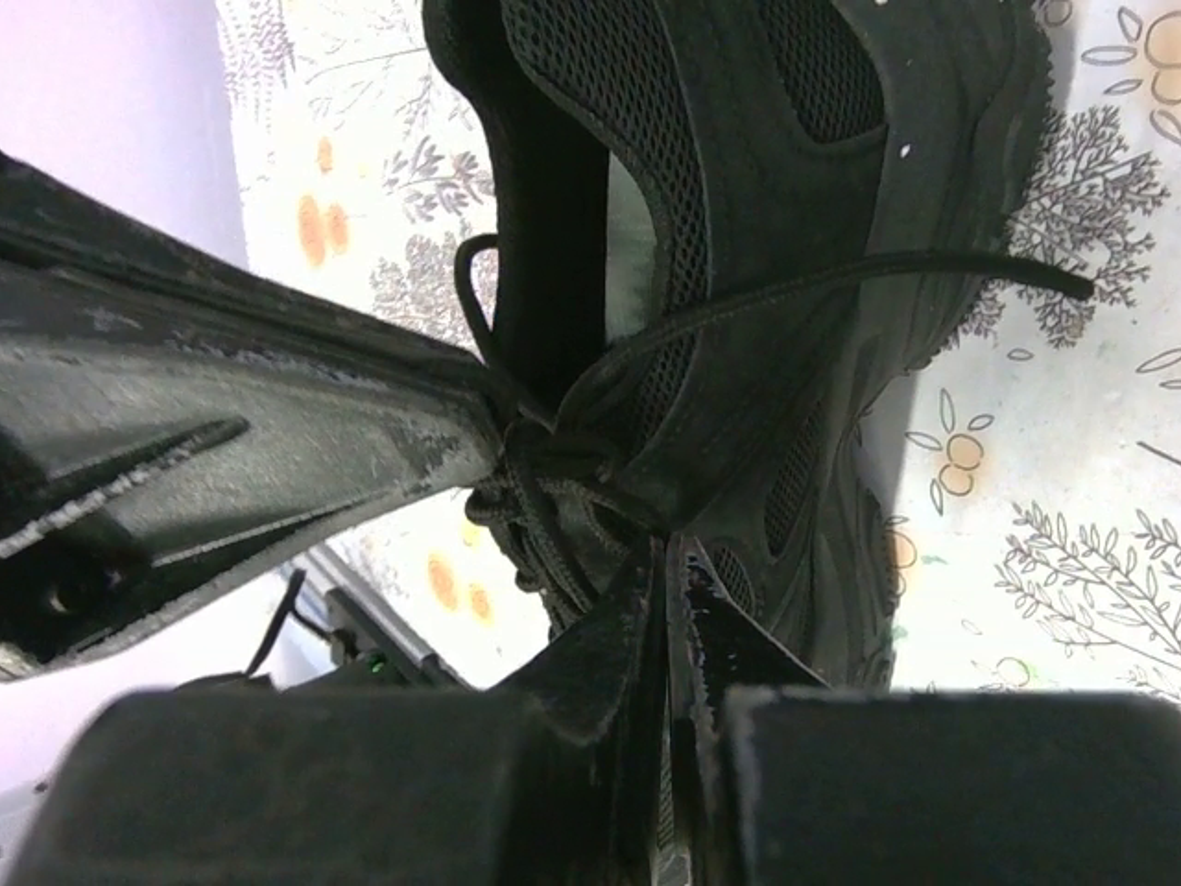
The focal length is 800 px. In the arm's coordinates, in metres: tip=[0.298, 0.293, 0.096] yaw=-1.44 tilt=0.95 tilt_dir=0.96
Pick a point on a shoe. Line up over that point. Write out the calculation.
Shoe: pixel (818, 128)
Going straight down, the gripper lands at: (757, 514)
Error right in the image ≈ 0.015 m
Error up in the image ≈ 0.074 m
Image right, in the arm's axes = (cos(yaw), sin(yaw)) = (cos(-1.44), sin(-1.44)) = (0.130, -0.991)
Image up, in the arm's axes = (-sin(yaw), cos(yaw)) = (0.991, 0.130)
Move = error right × image right + error up × image up = 0.015 × (0.130, -0.991) + 0.074 × (0.991, 0.130) = (0.075, -0.005) m
New position = tip + move = (0.298, 0.293) + (0.075, -0.005) = (0.373, 0.288) m
Length of the move = √(0.075² + (-0.005)²) = 0.075 m
Already lined up (within 0.02 m)? 0.075 ≥ 0.02, so no
